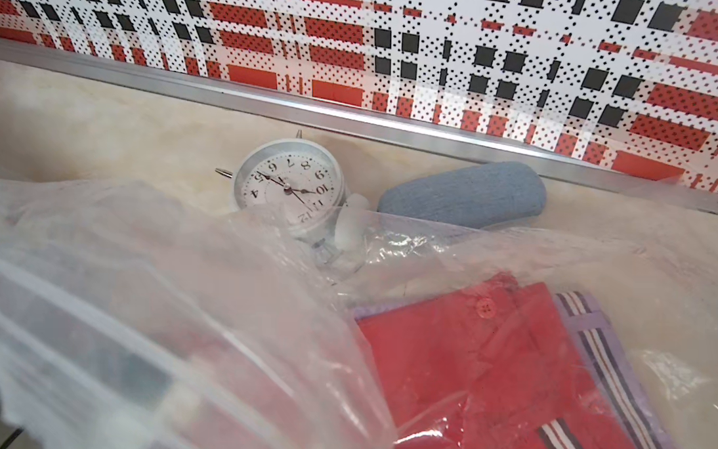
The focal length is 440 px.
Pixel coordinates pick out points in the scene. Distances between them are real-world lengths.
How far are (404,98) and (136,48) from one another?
359 millimetres

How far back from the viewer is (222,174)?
495 mm

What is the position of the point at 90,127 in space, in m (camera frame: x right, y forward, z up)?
(-0.321, 0.534, 0.108)

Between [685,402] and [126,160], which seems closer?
[685,402]

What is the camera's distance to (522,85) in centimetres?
47.4

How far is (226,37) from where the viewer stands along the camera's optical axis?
537 millimetres

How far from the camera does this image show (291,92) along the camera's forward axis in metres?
0.571

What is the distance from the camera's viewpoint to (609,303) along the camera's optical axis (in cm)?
39.9

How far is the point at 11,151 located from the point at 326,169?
38.7 centimetres

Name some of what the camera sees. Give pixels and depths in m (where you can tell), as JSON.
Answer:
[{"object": "grey-blue case", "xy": [464, 193], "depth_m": 0.458}, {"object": "red trousers", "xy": [493, 436]}, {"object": "alarm clock", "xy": [288, 182], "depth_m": 0.422}]

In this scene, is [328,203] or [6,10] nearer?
[328,203]

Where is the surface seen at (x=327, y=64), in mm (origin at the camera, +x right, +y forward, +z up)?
(-37, 528, 175)

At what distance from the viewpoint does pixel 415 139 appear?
1.751ft

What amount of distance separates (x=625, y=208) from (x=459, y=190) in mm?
182

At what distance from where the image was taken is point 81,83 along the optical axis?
0.582 metres

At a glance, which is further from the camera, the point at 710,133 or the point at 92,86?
the point at 92,86

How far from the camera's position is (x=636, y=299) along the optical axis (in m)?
0.403

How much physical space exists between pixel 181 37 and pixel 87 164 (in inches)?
7.22
